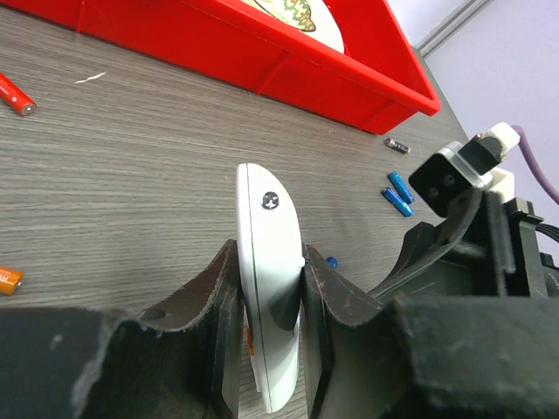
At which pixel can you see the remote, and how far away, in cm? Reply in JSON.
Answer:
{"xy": [269, 262], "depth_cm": 9.7}

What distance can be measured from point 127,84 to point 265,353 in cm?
21.4

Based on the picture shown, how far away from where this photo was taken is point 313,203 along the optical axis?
30.3cm

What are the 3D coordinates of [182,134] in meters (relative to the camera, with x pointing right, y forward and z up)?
(-0.072, 0.252, 0.056)

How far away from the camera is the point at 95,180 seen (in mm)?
198

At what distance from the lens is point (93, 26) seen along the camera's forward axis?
23.2 centimetres

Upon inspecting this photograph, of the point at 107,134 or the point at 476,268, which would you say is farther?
the point at 107,134

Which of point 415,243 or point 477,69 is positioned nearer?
point 415,243

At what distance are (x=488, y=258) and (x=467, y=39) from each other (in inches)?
28.61

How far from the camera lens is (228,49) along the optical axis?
0.265m

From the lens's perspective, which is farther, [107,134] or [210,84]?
[210,84]

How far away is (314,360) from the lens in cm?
8.8

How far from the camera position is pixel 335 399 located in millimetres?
69

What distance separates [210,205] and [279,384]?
5.16 inches

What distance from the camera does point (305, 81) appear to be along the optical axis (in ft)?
1.029

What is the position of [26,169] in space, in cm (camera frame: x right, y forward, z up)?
(-13.4, 17.9, 2.2)

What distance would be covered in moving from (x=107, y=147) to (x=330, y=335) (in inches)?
7.86

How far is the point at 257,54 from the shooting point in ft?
0.898
